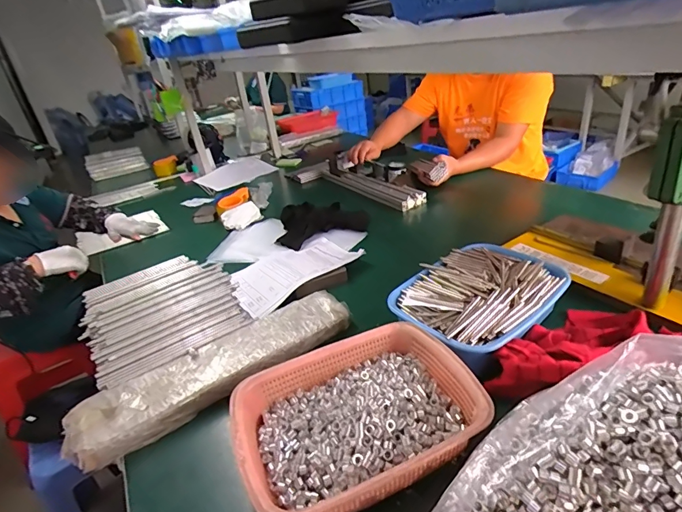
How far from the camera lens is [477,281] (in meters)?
0.66

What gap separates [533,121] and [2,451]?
2107mm

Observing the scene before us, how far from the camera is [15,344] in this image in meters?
1.14

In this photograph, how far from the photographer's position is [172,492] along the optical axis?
1.644 feet

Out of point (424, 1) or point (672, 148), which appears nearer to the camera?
point (424, 1)

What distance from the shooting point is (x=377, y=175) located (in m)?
1.30

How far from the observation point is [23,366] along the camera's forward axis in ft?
3.89

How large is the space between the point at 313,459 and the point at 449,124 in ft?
4.36

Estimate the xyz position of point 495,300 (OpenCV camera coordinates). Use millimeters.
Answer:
(238, 69, 618)

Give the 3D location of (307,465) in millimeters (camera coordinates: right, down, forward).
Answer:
(-40, 248, 482)

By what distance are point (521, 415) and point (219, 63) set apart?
1.04 metres

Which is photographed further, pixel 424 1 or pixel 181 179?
pixel 181 179

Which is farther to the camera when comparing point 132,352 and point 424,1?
point 132,352

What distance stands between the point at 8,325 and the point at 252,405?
95.3 cm

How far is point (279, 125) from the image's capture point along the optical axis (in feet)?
6.88

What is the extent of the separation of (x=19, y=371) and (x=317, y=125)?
1.53m

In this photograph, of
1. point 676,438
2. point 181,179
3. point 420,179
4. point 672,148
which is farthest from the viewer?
point 181,179

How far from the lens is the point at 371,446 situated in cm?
47.7

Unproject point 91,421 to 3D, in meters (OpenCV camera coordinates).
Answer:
(-0.342, 0.228, 0.562)

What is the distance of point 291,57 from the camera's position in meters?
0.69

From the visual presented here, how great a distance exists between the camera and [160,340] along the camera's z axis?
68.9 cm

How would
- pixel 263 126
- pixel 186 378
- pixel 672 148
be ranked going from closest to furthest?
pixel 672 148
pixel 186 378
pixel 263 126

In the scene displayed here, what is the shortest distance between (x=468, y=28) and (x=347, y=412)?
1.461 feet
